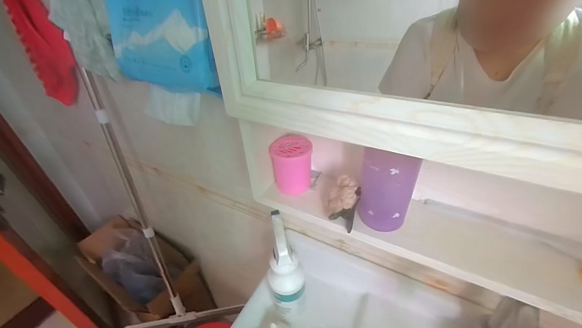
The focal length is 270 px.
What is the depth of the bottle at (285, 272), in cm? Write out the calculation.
Endpoints: (270, 213), (302, 310)
Real span ≈ 18.0 cm
Apparent span = √((302 − 270)² + (310 − 213)²) = 102 px
Depth = focal length × real span ÷ apparent span = 270 × 18.0 ÷ 102 = 47.6 cm
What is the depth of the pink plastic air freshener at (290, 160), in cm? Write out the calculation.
Endpoints: (291, 133), (291, 195)
Real span ≈ 9.9 cm
Apparent span = 195 − 133 = 62 px
Depth = focal length × real span ÷ apparent span = 270 × 9.9 ÷ 62 = 43.1 cm
